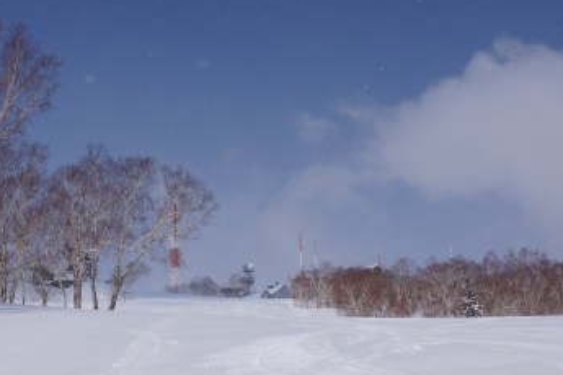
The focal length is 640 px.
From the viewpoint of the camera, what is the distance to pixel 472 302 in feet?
170

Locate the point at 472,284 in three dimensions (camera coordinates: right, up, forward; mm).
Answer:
(15922, -8077, 56685)

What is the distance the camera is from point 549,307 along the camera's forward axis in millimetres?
59150

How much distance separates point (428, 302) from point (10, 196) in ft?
127

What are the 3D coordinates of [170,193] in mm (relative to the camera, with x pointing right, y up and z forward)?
(-6874, -341, 39267)

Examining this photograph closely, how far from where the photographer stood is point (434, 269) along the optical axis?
74.2m

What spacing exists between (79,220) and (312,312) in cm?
1680

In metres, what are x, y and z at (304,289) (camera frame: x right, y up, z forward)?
(1.90, -9.06, 58.90)

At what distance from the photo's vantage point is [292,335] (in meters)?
13.2

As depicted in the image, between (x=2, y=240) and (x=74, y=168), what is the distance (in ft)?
21.8

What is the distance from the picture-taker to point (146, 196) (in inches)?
1530

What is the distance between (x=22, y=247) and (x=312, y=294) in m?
27.4

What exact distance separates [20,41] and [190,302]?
116ft

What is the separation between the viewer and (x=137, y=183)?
127ft

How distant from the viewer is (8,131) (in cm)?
2077

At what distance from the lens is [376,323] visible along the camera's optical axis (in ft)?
58.4

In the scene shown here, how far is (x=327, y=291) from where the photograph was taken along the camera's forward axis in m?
57.1

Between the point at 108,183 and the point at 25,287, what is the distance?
621 inches
